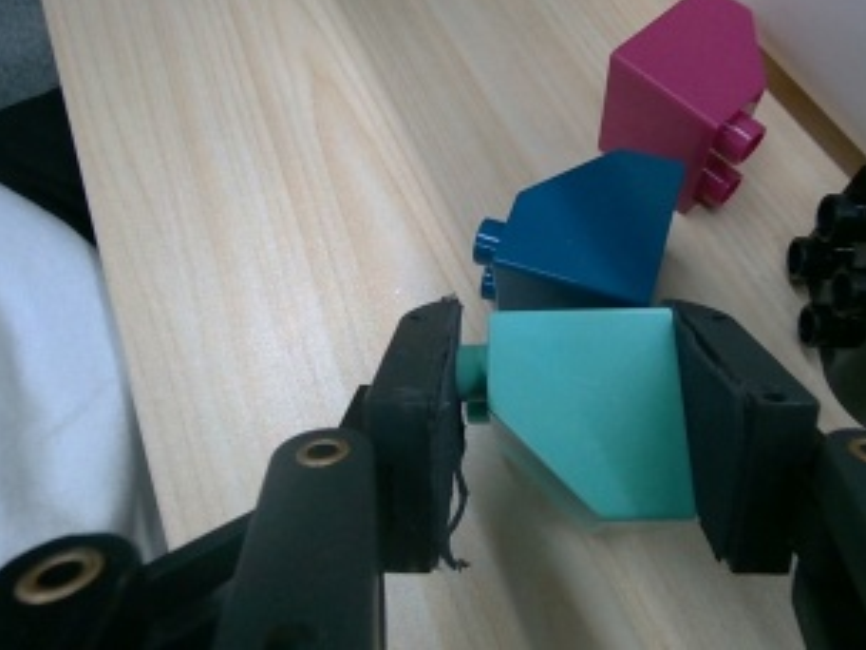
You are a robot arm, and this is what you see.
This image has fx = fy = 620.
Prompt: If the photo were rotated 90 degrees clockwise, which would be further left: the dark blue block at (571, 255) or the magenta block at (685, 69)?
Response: The dark blue block

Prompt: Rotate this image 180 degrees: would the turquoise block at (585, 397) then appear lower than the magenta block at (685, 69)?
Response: No

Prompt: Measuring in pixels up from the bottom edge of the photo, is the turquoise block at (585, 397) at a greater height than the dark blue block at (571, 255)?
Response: No

